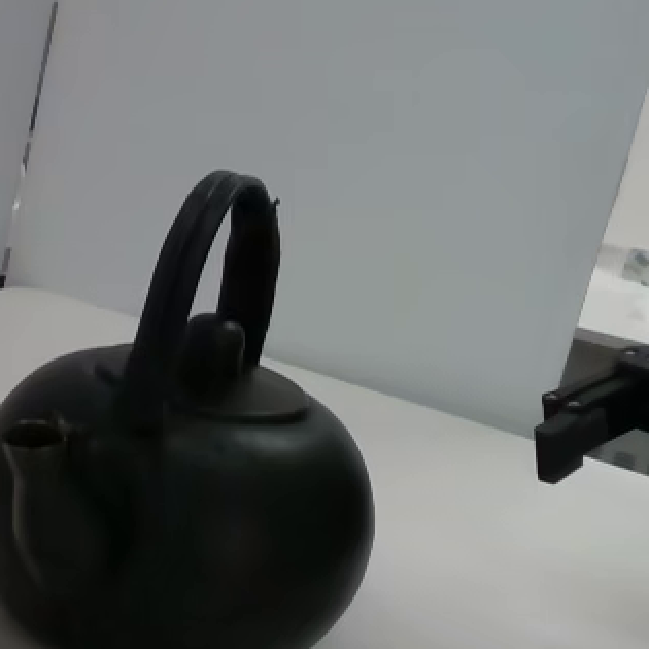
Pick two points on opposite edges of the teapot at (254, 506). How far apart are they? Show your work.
Physical size ≈ 11.9 cm
Opposite edges: (82, 351), (353, 595)
Size in the image = √((353 − 82)² + (595 − 351)²) = 365 px
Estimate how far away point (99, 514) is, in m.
0.351
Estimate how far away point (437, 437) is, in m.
0.758
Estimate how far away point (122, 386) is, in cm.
37.2
